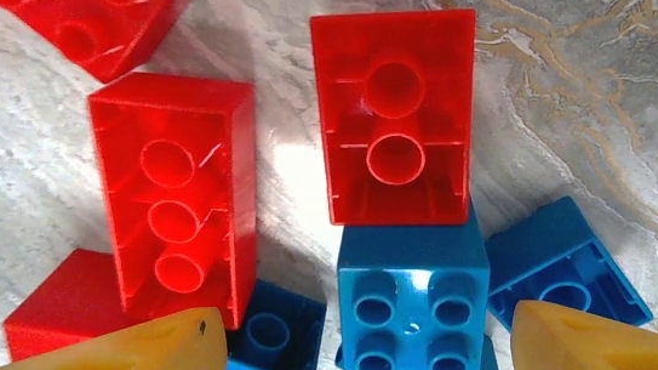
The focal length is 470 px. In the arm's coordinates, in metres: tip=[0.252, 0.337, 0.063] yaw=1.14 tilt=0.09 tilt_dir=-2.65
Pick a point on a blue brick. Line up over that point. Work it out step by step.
Blue brick: at (412, 282)
Where the gripper would land: (370, 311)
Error right in the image ~ 0.009 m
Error up in the image ~ 0.005 m
Image right, in the arm's axes = (cos(yaw), sin(yaw)) = (cos(1.14), sin(1.14)) = (0.418, 0.909)
Image up, in the arm's axes = (-sin(yaw), cos(yaw)) = (-0.909, 0.418)
Move = error right * image right + error up * image up = 0.009 * (0.418, 0.909) + 0.005 * (-0.909, 0.418) = (-0.001, 0.010) m
Target = tip + move = (0.252, 0.337) + (-0.001, 0.010) = (0.251, 0.347) m
Length of the move = sqrt((-0.001)**2 + 0.010**2) = 0.010 m
Lined up already (within 0.02 m)? 0.010 < 0.02, so yes
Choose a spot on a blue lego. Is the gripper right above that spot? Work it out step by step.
Blue lego: at (549, 257)
Where the gripper would land: (370, 311)
Error right in the image ~ 0.041 m
Error up in the image ~ 0.001 m
Image right, in the arm's axes = (cos(yaw), sin(yaw)) = (cos(1.14), sin(1.14)) = (0.418, 0.909)
Image up, in the arm's axes = (-sin(yaw), cos(yaw)) = (-0.909, 0.418)
Move = error right * image right + error up * image up = 0.041 * (0.418, 0.909) + 0.001 * (-0.909, 0.418) = (0.016, 0.038) m
Target = tip + move = (0.252, 0.337) + (0.016, 0.038) = (0.268, 0.375) m
Length of the move = sqrt(0.016**2 + 0.038**2) = 0.041 m
Lined up (within 0.02 m)? 0.041 >= 0.02, so no
